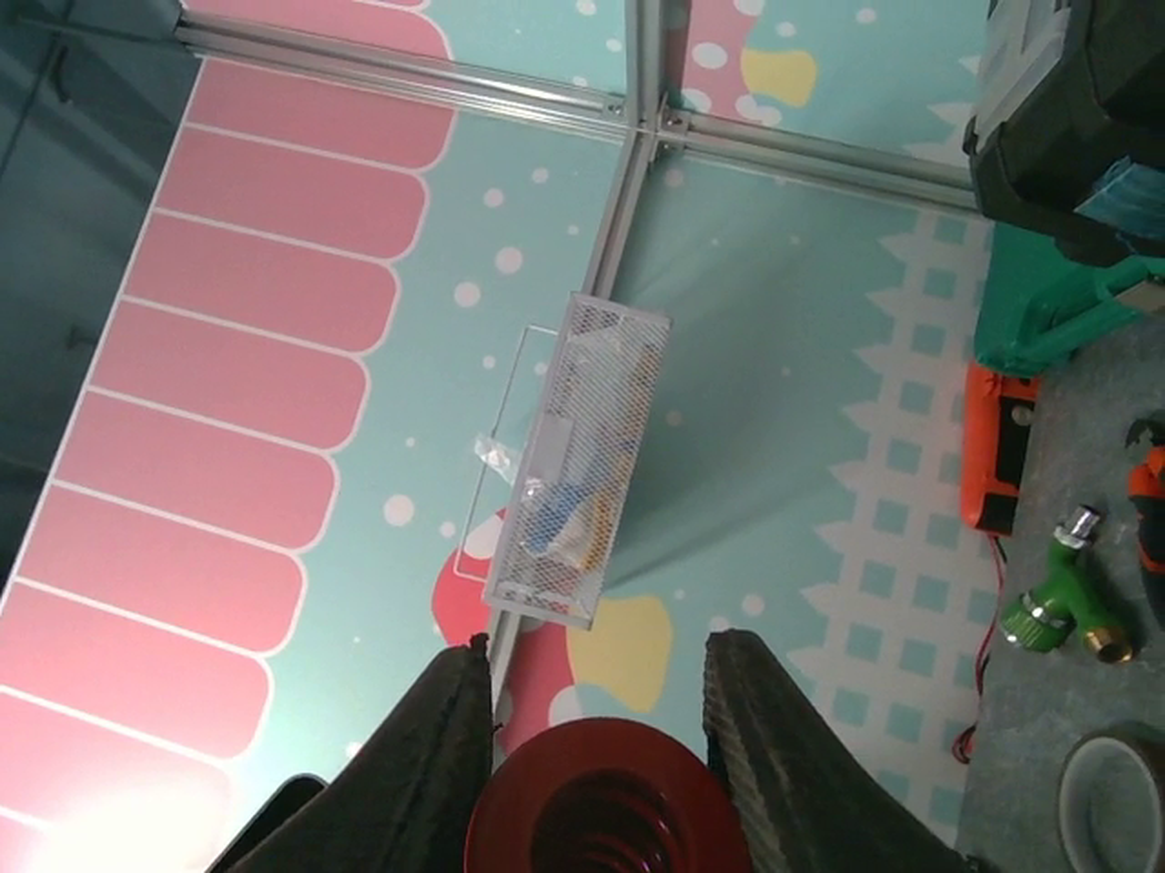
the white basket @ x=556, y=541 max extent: 25.0 cm
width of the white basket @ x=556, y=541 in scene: 8.4 cm
